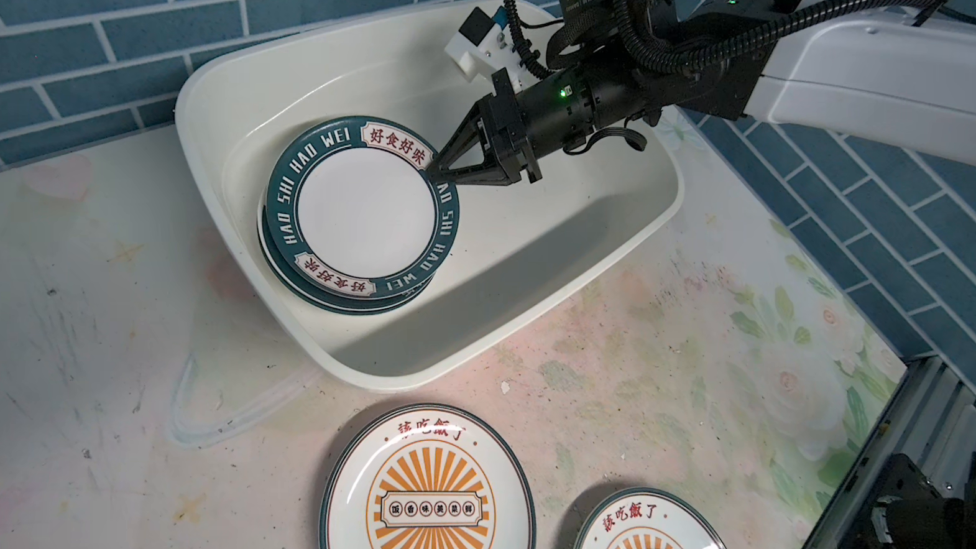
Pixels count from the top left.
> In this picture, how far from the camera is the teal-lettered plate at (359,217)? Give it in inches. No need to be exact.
Its depth is about 16 inches.
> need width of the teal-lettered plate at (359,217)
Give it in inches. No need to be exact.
Somewhere near 7 inches.
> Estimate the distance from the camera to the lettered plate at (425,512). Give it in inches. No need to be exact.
Roughly 14 inches.
